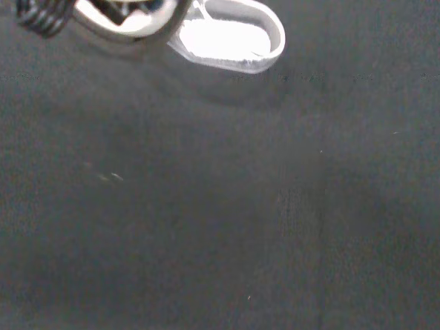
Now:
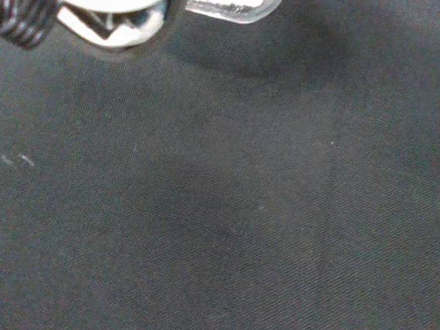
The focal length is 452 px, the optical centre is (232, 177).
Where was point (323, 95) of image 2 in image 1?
[313, 119]
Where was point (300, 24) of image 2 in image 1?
[292, 70]
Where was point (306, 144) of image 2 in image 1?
[304, 154]
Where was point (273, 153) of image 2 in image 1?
[282, 161]
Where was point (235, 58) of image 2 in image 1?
[249, 97]
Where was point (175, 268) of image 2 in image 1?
[225, 242]
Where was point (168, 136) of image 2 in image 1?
[210, 154]
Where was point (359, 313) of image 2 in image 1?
[349, 263]
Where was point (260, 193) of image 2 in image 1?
[276, 189]
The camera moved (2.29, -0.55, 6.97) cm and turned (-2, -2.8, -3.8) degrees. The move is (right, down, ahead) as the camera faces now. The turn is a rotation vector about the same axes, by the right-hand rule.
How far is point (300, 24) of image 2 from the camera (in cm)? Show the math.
Match in image 1: (292, 70)
Lens distortion: small
Without the rotation = (292, 70) rotated by (2, 2.8, 3.8) degrees = (323, 57)
Disparity in y = 57 - 24 = 33 px
Pixels from centre = 57 - 177 = -120 px
Depth = (focal length · move down - pixels from centre · move ahead) / disparity = (452 · (-0.55) - (-120) · 6.97) / 33 = (-248.6 - (-836.4)) / 33 = 587.8 / 33 = 17.8 cm
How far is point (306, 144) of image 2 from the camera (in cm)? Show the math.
Match in image 1: (304, 154)
Lens distortion: small
Without the rotation = (304, 154) rotated by (2, 2.8, 3.8) degrees = (329, 143)
Disparity in x = 329 - 306 = 23 px
Pixels from centre = 329 - 232 = 97 px
Depth = (focal length · move right - pixels from centre · move ahead) / disparity = (452 · 2.29 - 97 · 6.97) / 23 = (1035.08 - 676.09) / 23 = 358.99 / 23 = 15.6 cm
